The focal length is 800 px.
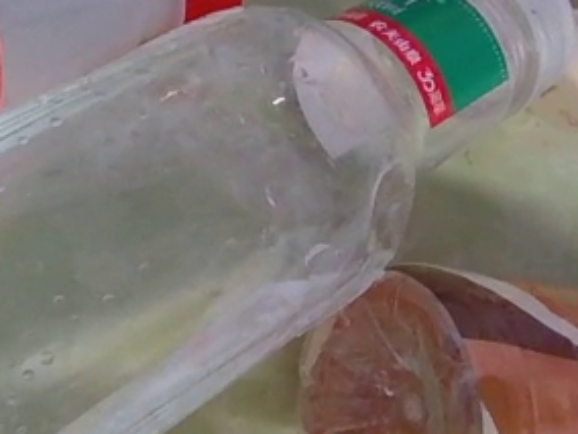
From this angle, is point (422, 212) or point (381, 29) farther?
point (422, 212)

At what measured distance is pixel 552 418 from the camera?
0.156 m

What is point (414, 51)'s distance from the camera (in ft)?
0.557

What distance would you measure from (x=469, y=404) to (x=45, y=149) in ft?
0.285

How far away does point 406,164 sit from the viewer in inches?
6.29

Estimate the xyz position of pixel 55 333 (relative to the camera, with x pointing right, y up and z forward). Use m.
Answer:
(-0.033, -0.017, 0.114)

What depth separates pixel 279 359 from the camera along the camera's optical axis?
0.664ft

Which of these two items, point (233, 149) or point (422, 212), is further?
point (422, 212)

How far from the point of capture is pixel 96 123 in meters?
0.124

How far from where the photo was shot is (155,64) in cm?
13.5

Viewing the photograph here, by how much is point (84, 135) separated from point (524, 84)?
0.111 m

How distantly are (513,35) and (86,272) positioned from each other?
0.383 feet

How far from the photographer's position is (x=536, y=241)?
237 millimetres

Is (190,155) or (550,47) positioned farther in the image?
(550,47)

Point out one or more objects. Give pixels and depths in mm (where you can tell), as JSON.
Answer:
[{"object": "amber bottle", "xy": [408, 414], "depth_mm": 169}, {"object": "clear bottle", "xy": [41, 282]}]

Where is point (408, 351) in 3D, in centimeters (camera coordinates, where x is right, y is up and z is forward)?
(2.3, -2.6, 16.6)

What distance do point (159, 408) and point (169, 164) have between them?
3.8 centimetres

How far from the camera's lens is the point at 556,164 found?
241 millimetres
